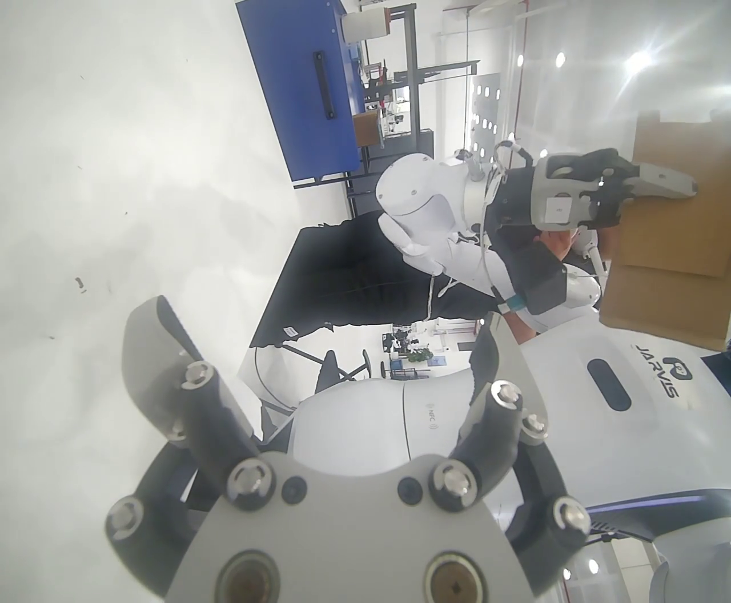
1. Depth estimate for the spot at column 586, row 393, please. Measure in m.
Approximately 0.328 m
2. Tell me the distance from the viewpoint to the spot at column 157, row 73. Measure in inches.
Approximately 10.7 in
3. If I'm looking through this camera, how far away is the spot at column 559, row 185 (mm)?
Approximately 217 mm
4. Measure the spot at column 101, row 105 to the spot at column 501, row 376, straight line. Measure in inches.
Approximately 13.7 in
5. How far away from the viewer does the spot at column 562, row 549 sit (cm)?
Approximately 5.5 cm
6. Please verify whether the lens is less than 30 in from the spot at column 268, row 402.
No
